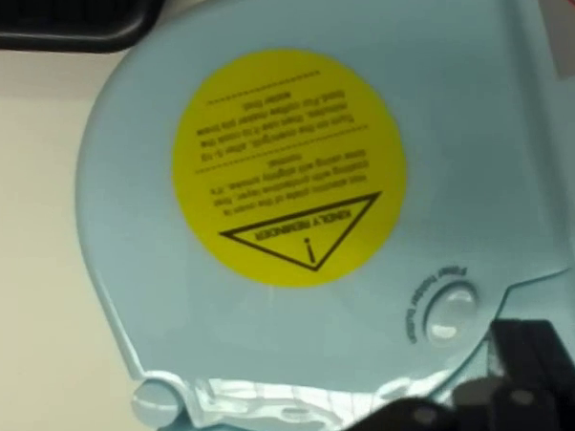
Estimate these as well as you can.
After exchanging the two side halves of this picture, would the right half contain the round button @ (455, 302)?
No.
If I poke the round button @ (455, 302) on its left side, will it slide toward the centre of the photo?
No.
